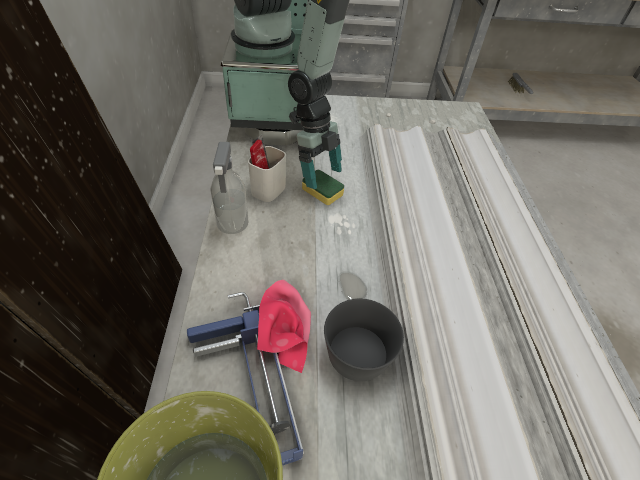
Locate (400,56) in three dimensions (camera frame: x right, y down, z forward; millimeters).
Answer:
(531, -1210, 2689)

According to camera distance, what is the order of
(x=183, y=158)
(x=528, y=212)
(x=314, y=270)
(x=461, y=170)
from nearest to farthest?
(x=314, y=270)
(x=528, y=212)
(x=461, y=170)
(x=183, y=158)

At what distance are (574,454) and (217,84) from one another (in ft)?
9.198

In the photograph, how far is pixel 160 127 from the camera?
1965mm

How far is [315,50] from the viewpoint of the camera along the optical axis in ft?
2.594

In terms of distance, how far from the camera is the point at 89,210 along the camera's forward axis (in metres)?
1.108

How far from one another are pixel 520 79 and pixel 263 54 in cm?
206.3

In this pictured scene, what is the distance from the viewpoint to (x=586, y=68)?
277.0cm

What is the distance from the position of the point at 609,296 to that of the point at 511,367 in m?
1.397

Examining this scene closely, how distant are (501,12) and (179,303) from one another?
6.589 feet

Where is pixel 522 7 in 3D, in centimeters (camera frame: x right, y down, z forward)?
(97.5, -111.9, 196.3)

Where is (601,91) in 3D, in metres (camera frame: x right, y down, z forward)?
(1.777, -0.937, 2.574)

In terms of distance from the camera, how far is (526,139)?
2.595 m

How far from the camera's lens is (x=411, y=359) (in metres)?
0.715

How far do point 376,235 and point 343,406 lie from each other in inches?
16.10

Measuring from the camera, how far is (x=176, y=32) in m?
2.169

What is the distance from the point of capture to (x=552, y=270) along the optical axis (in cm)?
87.0

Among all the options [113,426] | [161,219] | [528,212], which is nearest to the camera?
[528,212]

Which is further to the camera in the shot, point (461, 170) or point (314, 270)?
point (461, 170)

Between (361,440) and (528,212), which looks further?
(528,212)

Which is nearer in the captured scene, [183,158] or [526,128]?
[183,158]

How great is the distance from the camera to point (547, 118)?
7.947ft

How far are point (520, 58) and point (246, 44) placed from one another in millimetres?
2399
